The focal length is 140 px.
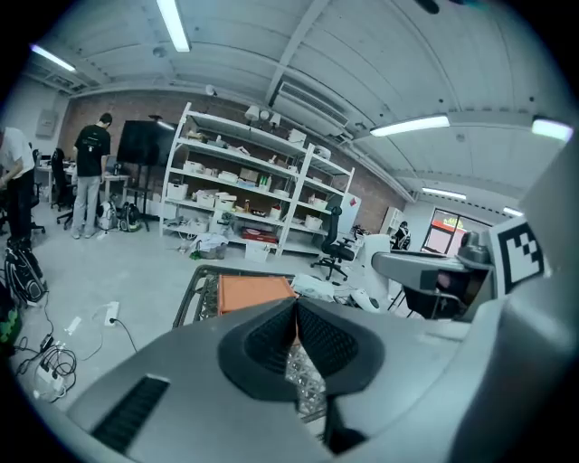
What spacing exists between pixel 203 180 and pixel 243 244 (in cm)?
137.8

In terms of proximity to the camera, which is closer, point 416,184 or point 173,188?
point 173,188

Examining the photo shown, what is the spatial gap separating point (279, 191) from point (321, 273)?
1.593 meters

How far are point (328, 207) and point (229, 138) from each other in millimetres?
2375

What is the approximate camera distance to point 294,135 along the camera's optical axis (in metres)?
1.935

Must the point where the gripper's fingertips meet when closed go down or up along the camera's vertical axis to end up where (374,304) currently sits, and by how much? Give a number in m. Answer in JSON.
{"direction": "down", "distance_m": 0.787}

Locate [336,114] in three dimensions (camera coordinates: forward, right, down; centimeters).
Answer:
(183.8, 74.0, -195.2)

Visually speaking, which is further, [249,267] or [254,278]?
[249,267]

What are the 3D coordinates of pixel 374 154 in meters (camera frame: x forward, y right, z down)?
(3.003, 2.148, -1.993)

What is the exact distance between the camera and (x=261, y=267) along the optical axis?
6.297 feet

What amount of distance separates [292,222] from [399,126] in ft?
7.533

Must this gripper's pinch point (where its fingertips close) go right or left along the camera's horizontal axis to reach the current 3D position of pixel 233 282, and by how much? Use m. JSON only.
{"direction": "left", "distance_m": 0.199}

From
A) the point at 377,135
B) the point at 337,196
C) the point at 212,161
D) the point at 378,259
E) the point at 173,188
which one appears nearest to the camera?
the point at 378,259

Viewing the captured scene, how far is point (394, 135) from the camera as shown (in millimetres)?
1955

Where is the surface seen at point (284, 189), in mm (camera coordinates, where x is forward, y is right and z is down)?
(2708, -155, -825)

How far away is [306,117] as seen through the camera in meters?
2.030

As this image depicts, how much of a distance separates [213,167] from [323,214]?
2403mm

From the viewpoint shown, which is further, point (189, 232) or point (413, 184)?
point (413, 184)

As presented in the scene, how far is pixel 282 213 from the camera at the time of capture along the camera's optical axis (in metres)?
2.673

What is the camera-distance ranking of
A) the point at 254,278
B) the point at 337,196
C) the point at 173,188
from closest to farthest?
the point at 254,278, the point at 173,188, the point at 337,196

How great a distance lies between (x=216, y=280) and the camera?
48.6 centimetres

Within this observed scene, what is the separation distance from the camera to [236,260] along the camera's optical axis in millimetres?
1844

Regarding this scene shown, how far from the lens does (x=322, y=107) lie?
69.09 inches

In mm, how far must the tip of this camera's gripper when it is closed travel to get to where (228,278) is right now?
394

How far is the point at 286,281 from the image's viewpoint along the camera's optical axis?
500 millimetres

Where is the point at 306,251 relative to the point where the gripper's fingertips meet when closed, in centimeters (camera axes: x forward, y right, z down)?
(257.6, 27.3, 38.5)

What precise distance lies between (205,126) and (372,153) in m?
3.753
